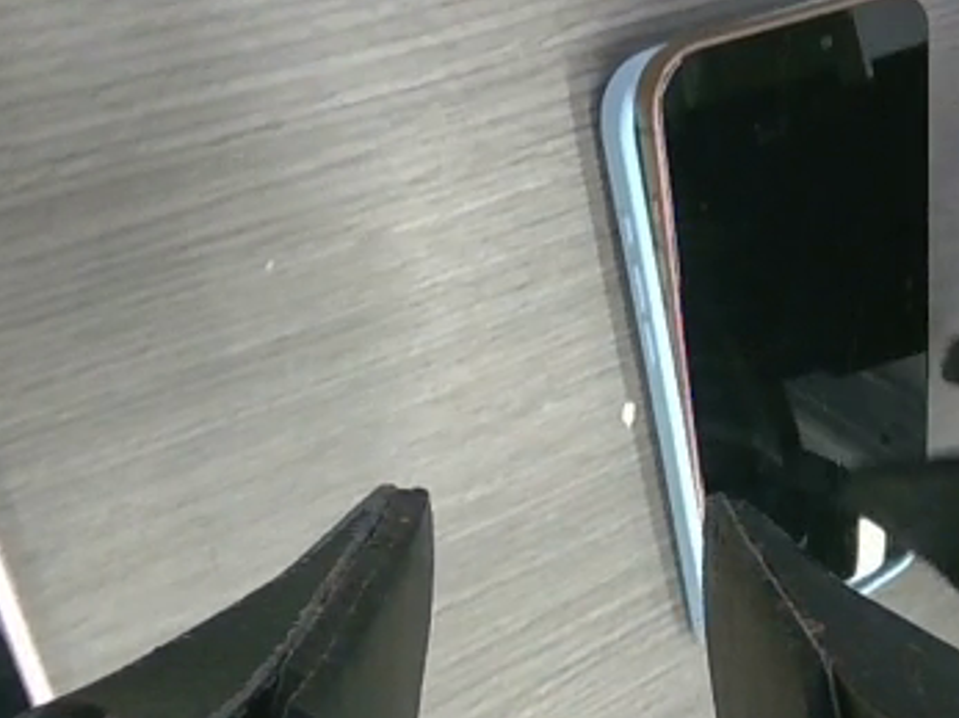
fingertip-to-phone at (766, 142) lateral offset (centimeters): right by 4.5
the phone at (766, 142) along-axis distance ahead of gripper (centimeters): 11.7
